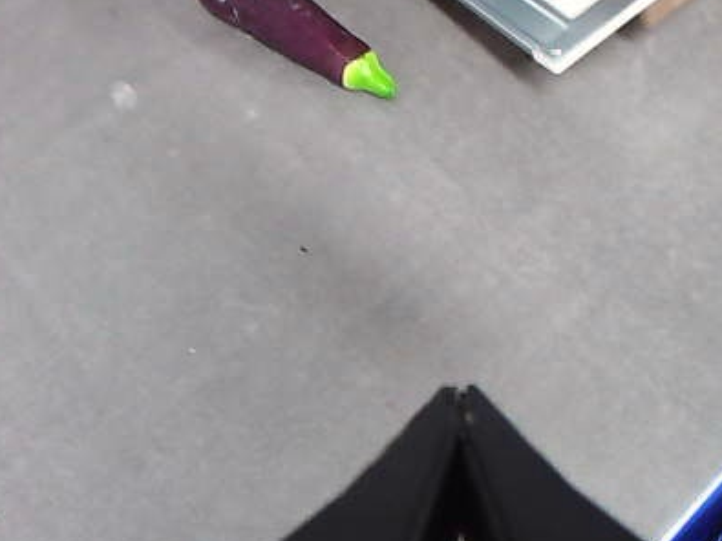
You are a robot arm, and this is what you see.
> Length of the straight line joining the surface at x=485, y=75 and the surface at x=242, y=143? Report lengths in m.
Roughly 0.162 meters.
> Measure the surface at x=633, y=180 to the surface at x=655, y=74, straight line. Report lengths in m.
Roughly 0.077 meters.
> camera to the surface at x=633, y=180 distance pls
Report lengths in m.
Roughly 0.480 meters.
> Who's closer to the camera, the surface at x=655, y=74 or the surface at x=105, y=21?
The surface at x=655, y=74.
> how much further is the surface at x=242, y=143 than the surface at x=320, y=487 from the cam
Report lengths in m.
Roughly 0.089 meters.
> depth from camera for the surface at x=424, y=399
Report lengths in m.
Roughly 0.458 meters.
